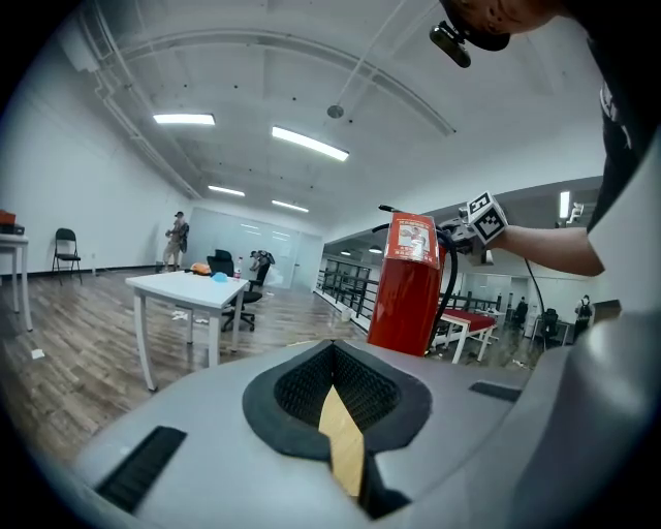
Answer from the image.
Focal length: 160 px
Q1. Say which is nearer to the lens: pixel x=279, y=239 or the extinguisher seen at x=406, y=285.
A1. The nearer one is the extinguisher seen at x=406, y=285.

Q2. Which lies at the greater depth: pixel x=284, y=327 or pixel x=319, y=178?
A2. Probably pixel x=319, y=178.

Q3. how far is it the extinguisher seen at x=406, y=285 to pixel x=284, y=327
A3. That's roughly 250 centimetres.

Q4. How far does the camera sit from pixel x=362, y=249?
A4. Close to 614 centimetres.

